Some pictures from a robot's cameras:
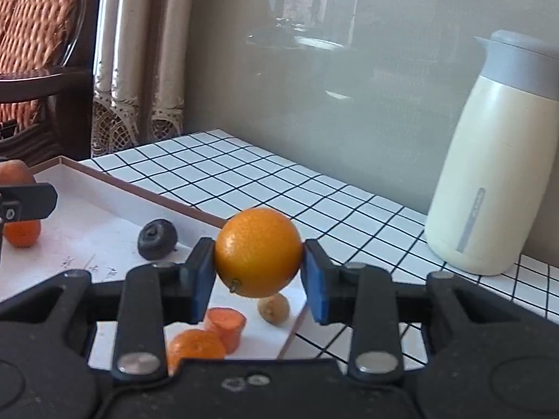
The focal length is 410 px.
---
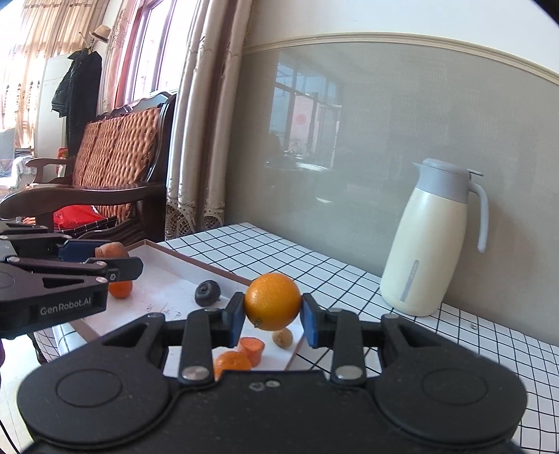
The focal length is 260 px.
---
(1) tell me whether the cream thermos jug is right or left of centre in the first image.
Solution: right
